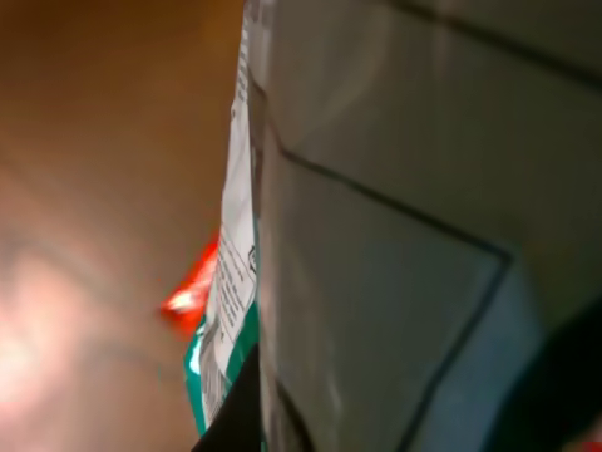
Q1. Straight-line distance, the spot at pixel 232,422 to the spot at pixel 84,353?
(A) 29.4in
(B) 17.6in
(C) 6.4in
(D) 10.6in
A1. D

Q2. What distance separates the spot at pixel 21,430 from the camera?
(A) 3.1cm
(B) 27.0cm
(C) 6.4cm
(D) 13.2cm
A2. B

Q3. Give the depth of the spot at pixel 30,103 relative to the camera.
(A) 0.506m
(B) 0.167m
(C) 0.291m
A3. C

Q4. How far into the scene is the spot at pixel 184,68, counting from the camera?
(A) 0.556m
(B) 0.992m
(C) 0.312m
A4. C

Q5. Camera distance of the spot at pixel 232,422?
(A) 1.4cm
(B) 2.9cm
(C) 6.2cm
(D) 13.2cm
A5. C

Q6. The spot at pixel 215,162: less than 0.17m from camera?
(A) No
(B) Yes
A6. A

